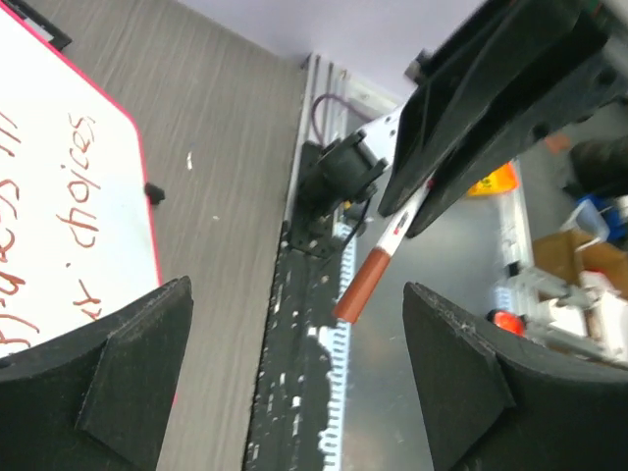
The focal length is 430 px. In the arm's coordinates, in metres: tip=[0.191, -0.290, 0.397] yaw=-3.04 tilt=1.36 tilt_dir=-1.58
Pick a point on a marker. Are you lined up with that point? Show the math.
Marker: at (350, 304)
Going straight down, the gripper lands at: (133, 396)
Offset right in the image ≈ 0.046 m
Offset up in the image ≈ 0.010 m
Image right, in the arm's axes = (cos(yaw), sin(yaw)) = (cos(-3.04), sin(-3.04)) = (-0.995, -0.101)
Image up, in the arm's axes = (-sin(yaw), cos(yaw)) = (0.101, -0.995)
Move = offset right × image right + offset up × image up = 0.046 × (-0.995, -0.101) + 0.010 × (0.101, -0.995) = (-0.045, -0.015) m
Target = tip + move = (0.191, -0.290) + (-0.045, -0.015) = (0.146, -0.305) m
Distance to move = √((-0.045)² + (-0.015)²) = 0.047 m
Lined up (within 0.02 m)? 0.047 ≥ 0.02, so no
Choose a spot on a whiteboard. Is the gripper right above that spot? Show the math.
Whiteboard: at (24, 242)
Going straight down, the gripper lands at: (133, 396)
Offset right in the image ≈ -0.113 m
Offset up in the image ≈ 0.080 m
Image right, in the arm's axes = (cos(yaw), sin(yaw)) = (cos(-3.04), sin(-3.04)) = (-0.995, -0.101)
Image up, in the arm's axes = (-sin(yaw), cos(yaw)) = (0.101, -0.995)
Move = offset right × image right + offset up × image up = -0.113 × (-0.995, -0.101) + 0.080 × (0.101, -0.995) = (0.121, -0.068) m
Target = tip + move = (0.191, -0.290) + (0.121, -0.068) = (0.312, -0.358) m
Distance to move = √(0.121² + (-0.068)²) = 0.139 m
Lined up (within 0.02 m)? 0.139 ≥ 0.02, so no
